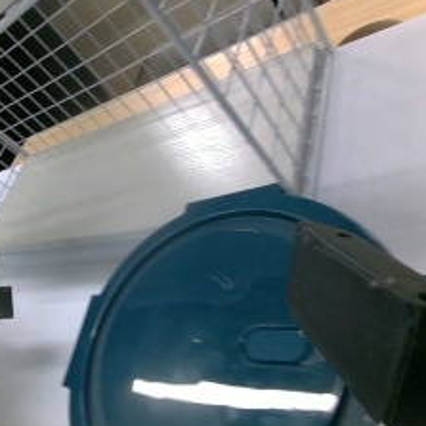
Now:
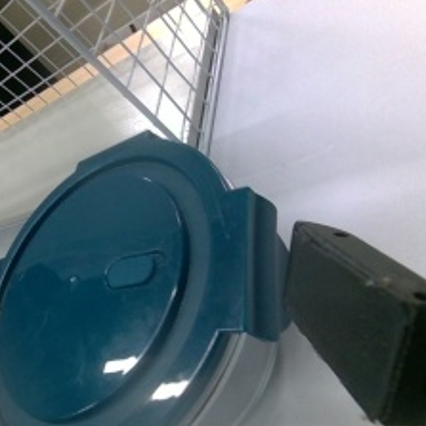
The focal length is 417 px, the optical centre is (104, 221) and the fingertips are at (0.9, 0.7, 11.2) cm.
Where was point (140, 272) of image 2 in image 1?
[289, 349]
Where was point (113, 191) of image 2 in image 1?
[239, 246]
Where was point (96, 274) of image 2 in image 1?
[228, 340]
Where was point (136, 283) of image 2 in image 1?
[285, 361]
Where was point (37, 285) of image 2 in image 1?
[147, 336]
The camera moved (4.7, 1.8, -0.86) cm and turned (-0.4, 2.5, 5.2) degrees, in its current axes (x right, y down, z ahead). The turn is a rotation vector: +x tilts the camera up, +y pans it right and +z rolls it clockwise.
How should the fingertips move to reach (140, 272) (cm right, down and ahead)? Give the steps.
Match in image 1: (289, 349)
Lens distortion: small
Without the rotation = (289, 349) rotated by (0.4, -2.5, -5.2) degrees = (278, 327)
Shift in x = 278 - 140 = 138 px
Pixels from centre = 278 - 104 = 174 px
Depth = (focal length · move right - pixels from centre · move ahead) / shift = (417 · 4.7 - 174 · (-0.86)) / 138 = (1959.9 - (-149.64)) / 138 = 2109.54 / 138 = 15.3 cm
Right of the camera = (x - centre x) · depth / focal length = (140 - 104) · 15.3 / 417 = 1.3 cm
Down from the camera = (y - centre y) · depth / focal length = (272 - 221) · 15.3 / 417 = 1.9 cm
From the fingertips = (right, down, depth) - fingertips = (1.3, 1.9, 15.3) - (0.9, 0.7, 11.2) = (0.4, 1.2, 4.1) cm
Between the fingers? no
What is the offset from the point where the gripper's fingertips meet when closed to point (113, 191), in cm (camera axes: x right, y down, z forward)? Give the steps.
Match in image 1: (239, 246)
Lens distortion: small
Without the rotation = (239, 246) rotated by (0.4, -2.5, -5.2) degrees = (221, 231)
Shift in x = 221 - 113 = 108 px
Pixels from centre = 221 - 104 = 117 px
Depth = (focal length · move right - pixels from centre · move ahead) / shift = (417 · 4.7 - 117 · (-0.86)) / 108 = (1959.9 - (-100.62)) / 108 = 2060.52 / 108 = 19.1 cm
Right of the camera = (x - centre x) · depth / focal length = (113 - 104) · 19.1 / 417 = 0.4 cm
Down from the camera = (y - centre y) · depth / focal length = (191 - 221) · 19.1 / 417 = -1.4 cm
From the fingertips = (right, down, depth) - fingertips = (0.4, -1.4, 19.1) - (0.9, 0.7, 11.2) = (-0.5, -2.1, 7.9) cm
Between the fingers? no
